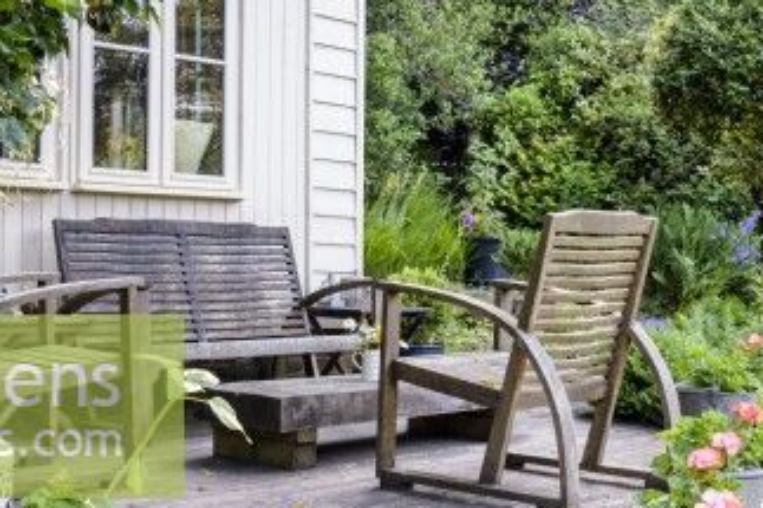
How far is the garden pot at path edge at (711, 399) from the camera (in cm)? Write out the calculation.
Opposite edges: (678, 400), (753, 400)
Physical size ≈ 36.5 cm
Size in pixels = 753 - 678 = 75 px
Focal length ≈ 1270 px
Depth = focal length × physical size / size in pixels = 1270 × 36.5 / 75 = 618.1 cm
